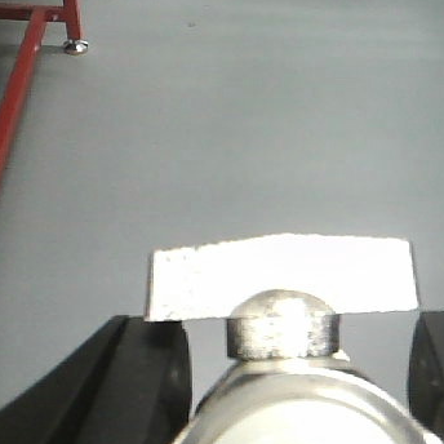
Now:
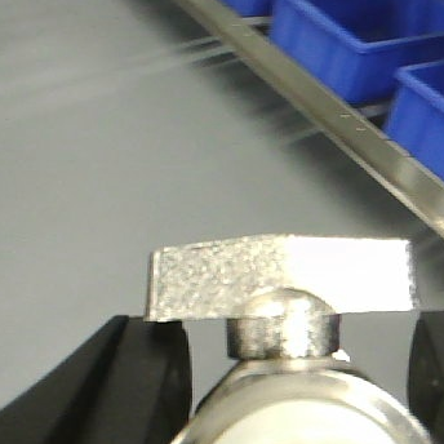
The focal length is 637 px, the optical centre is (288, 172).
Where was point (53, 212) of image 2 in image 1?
[189, 155]
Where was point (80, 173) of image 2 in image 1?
[214, 125]
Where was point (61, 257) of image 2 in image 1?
[192, 193]
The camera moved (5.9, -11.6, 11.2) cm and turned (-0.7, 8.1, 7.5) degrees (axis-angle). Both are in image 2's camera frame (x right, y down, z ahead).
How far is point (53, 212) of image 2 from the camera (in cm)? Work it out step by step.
Same point in image 1: (189, 155)
Lens distortion: small
With the camera's turn undone = (189, 155) rotated by (0.7, -8.1, -7.5) degrees = (92, 166)
Shift in y = 166 − 212 = -46 px
Pixels from centre = 166 − 172 = -6 px
Depth = (focal length × move down − pixels from centre × move ahead) / shift = (637 × (-11.6) − (-6) × 11.2) / (-46) = (-7389.2 − (-67.2)) / (-46) = -7322 / (-46) = 159.2 cm
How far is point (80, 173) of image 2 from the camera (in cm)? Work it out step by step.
Same point in image 1: (214, 125)
Lens distortion: small
With the camera's turn undone = (214, 125) rotated by (0.7, -8.1, -7.5) degrees = (114, 132)
Shift in y = 132 − 173 = -41 px
Pixels from centre = 132 − 172 = -40 px
Depth = (focal length × move down − pixels from centre × move ahead) / shift = (637 × (-11.6) − (-40) × 11.2) / (-41) = (-7389.2 − (-448)) / (-41) = -6941.2 / (-41) = 169.3 cm
